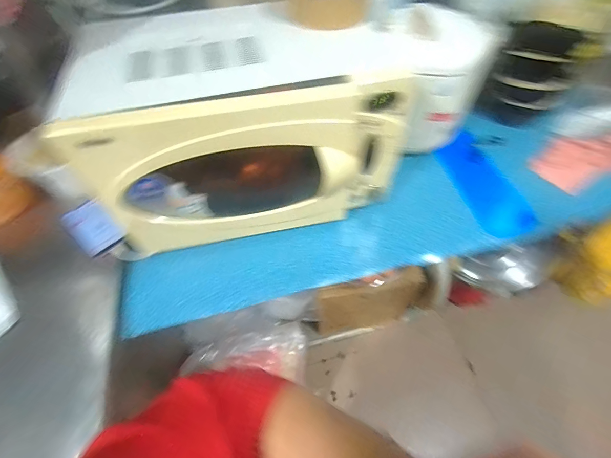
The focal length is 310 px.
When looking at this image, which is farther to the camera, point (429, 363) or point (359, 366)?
point (429, 363)

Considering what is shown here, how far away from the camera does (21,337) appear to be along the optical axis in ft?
2.337

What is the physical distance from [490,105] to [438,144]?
22.5 centimetres

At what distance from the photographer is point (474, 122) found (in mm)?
861

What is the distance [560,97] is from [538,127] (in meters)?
0.079

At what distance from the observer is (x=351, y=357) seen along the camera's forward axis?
125.2 cm

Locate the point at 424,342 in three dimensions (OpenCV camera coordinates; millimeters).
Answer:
(541, 515, 1390)

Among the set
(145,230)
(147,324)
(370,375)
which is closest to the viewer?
(147,324)

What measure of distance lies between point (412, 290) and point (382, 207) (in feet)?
1.624

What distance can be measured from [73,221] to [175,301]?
0.950 ft

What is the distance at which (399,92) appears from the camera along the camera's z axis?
0.490 metres

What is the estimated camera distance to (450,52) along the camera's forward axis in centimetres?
61.2

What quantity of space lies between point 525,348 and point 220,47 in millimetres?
1745

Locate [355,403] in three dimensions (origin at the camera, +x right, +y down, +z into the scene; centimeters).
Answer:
(19.0, 66.1, 116.9)

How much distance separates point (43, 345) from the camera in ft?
2.384

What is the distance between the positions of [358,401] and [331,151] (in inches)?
40.89

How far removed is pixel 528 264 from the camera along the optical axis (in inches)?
43.74

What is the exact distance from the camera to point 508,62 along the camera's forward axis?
78.4cm

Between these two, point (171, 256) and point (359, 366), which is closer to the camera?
point (171, 256)

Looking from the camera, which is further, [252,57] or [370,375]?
[370,375]

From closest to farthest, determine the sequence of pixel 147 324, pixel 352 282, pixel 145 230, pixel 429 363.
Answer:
pixel 147 324, pixel 145 230, pixel 352 282, pixel 429 363

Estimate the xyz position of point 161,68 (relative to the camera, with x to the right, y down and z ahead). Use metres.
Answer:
(-0.225, -0.251, 0.503)

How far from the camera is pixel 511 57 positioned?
77.6cm
